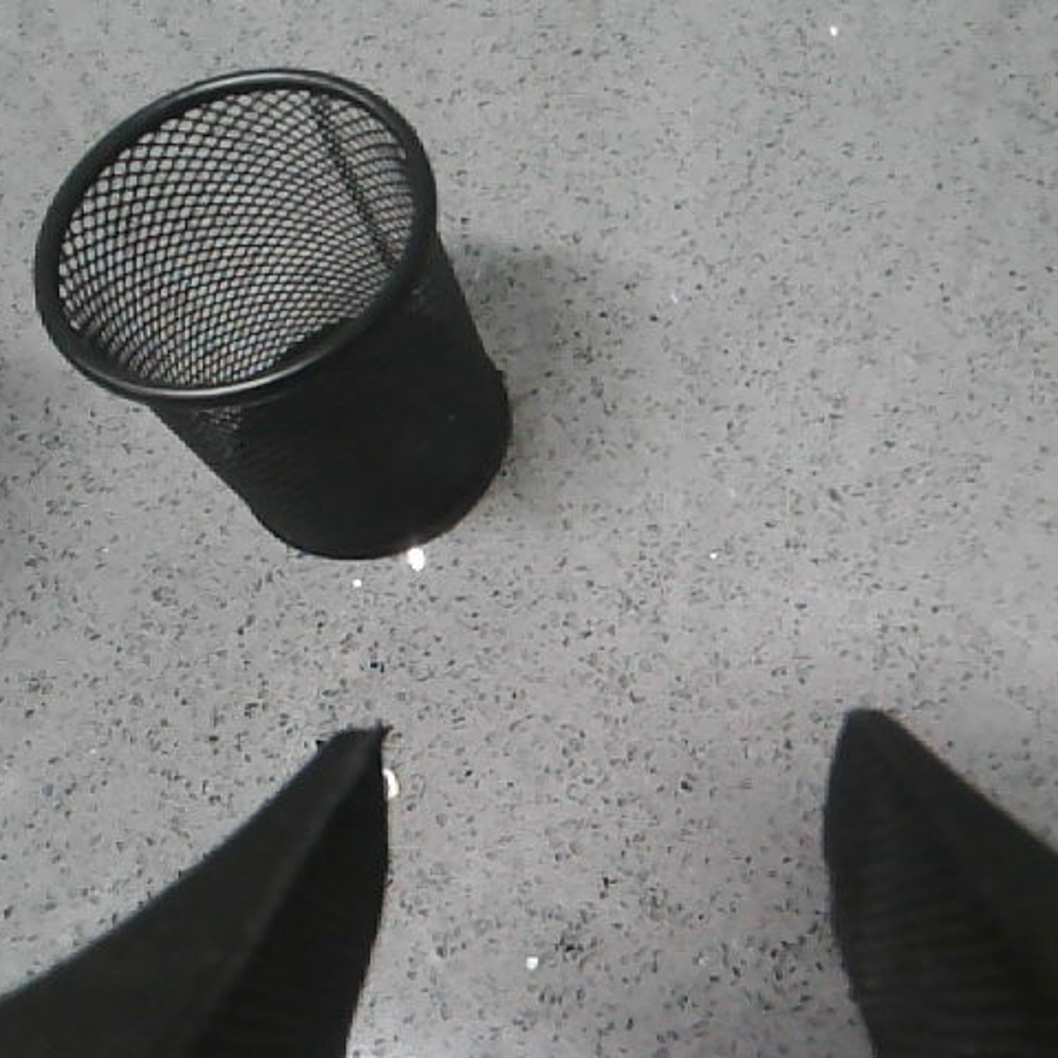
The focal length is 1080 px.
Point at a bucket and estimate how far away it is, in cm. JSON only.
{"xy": [274, 331], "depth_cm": 32.2}
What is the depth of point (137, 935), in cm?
7.6
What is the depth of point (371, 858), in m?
0.104
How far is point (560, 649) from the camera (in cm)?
28.8
